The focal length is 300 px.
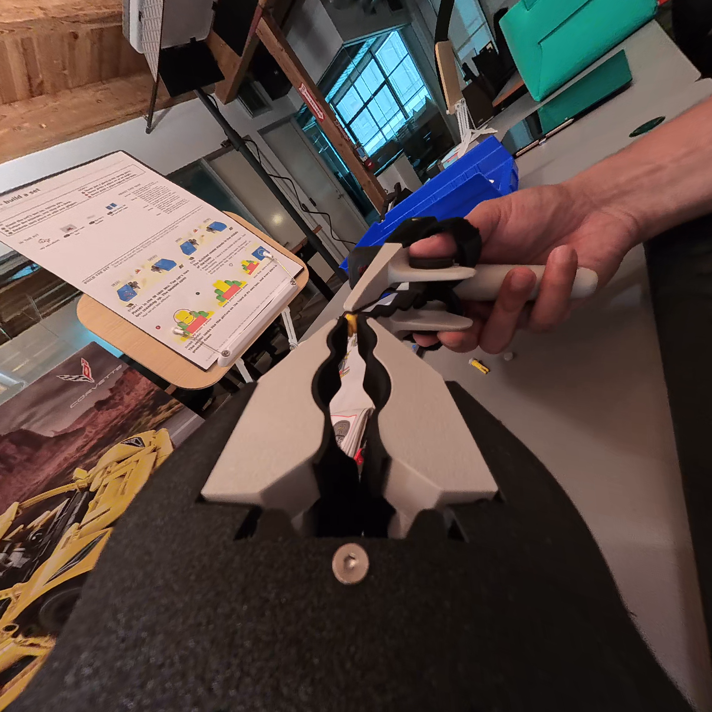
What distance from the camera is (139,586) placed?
50mm

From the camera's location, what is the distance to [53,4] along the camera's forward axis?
2224mm

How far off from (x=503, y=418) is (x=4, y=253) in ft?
14.550

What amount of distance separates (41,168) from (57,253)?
4.046 metres

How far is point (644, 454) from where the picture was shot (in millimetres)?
156

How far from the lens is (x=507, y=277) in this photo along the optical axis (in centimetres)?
18.8

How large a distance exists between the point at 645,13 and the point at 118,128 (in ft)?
15.680

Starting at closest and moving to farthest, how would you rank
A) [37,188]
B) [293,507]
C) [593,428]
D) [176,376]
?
[293,507] < [593,428] < [176,376] < [37,188]

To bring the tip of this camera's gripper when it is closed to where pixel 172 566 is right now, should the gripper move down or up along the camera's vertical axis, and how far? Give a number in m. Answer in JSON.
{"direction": "down", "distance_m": 0.051}

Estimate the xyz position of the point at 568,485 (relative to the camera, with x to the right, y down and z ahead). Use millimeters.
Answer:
(120, 73, 169)

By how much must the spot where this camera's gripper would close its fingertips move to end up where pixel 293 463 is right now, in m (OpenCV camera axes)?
(-0.015, 0.040, -0.082)

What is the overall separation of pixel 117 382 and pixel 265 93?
6.468 metres

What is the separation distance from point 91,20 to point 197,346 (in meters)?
3.834

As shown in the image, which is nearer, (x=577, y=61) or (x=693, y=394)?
(x=693, y=394)

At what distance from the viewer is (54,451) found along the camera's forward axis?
315 millimetres

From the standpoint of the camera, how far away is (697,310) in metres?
0.170

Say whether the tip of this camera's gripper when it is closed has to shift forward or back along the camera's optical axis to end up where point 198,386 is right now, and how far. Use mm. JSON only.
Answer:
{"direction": "forward", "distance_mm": 303}

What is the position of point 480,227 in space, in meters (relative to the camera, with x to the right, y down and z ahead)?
(0.081, -0.084, 0.196)

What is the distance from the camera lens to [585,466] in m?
0.169

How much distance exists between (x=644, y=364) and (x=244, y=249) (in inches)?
23.74

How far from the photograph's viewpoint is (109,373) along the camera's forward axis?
0.377 metres

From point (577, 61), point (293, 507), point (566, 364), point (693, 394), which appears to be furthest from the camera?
point (577, 61)

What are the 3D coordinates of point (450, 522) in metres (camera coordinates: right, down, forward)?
(0.019, 0.034, 0.060)

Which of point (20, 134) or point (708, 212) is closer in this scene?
point (708, 212)

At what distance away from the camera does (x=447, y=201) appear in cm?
42.6

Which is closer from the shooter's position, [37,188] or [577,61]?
[37,188]

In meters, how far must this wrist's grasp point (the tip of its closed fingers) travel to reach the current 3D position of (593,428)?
0.157
